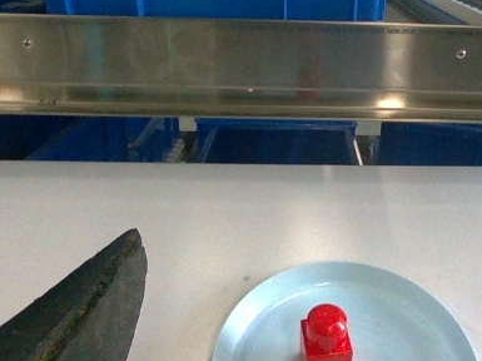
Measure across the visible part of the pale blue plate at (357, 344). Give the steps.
Physical size ~ 17.9 cm
Edges: (217, 344), (468, 344)
Apparent size = 468 - 217 = 251 px
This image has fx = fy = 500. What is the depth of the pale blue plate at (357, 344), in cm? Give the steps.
Distance from the camera = focal length * physical size / apparent size = 500 * 17.9 / 251 = 35.7 cm
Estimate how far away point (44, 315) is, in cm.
7.3
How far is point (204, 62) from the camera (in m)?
0.477
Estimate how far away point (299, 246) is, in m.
0.470
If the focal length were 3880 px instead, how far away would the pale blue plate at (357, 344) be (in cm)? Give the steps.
Distance from the camera = focal length * physical size / apparent size = 3880 * 17.9 / 251 = 276.7 cm
